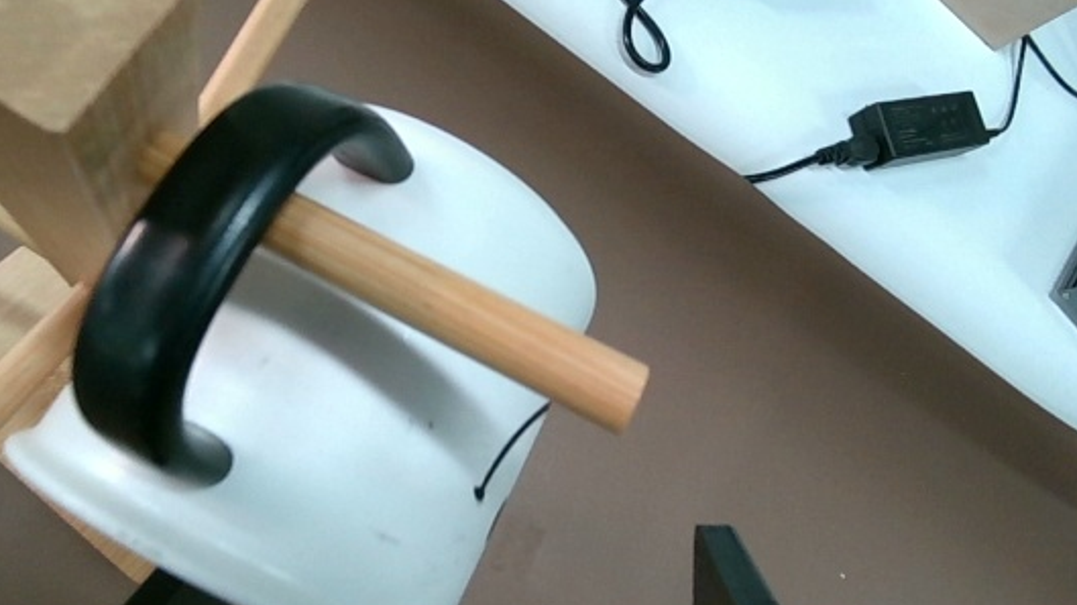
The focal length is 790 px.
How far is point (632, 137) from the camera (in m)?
0.518
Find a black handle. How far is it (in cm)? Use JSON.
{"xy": [180, 255], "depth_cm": 9.5}
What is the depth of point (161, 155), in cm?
10.9
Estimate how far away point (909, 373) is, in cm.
55.1
